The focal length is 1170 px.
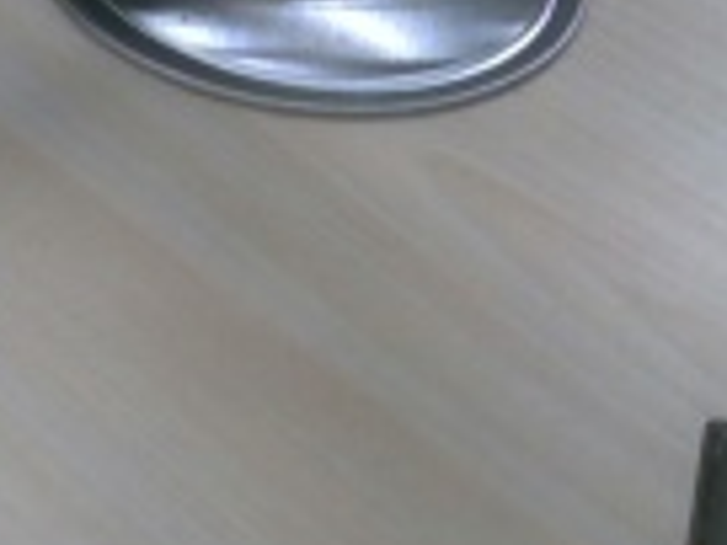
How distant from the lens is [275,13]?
0.288 metres

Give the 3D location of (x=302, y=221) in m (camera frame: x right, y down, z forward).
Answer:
(-0.014, -0.010, 0.248)

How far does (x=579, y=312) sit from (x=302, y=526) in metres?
0.080

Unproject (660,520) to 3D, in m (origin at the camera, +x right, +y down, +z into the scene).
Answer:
(0.052, 0.045, 0.212)

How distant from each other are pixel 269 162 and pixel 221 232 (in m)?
0.025

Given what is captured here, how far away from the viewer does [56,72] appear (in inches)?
10.53

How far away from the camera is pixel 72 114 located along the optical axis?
0.258 m

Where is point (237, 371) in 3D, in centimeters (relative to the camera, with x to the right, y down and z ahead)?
(-2.4, 1.9, 21.7)

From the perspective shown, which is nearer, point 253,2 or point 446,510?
point 446,510

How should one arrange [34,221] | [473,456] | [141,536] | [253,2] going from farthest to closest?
[253,2] > [34,221] > [473,456] > [141,536]

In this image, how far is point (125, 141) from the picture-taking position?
0.256 meters

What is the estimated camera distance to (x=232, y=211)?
246 mm

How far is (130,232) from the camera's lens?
9.33 inches

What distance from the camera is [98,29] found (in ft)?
0.905

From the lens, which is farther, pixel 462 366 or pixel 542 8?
pixel 542 8

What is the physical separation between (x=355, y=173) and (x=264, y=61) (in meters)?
0.037

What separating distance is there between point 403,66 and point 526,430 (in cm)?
10.2

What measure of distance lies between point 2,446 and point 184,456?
0.105ft

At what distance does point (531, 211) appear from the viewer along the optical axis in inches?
10.36

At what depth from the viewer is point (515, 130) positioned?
0.921 ft

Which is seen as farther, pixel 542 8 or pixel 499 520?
pixel 542 8

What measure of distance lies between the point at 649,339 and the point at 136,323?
0.336 feet

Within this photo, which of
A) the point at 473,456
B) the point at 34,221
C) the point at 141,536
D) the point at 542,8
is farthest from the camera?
the point at 542,8
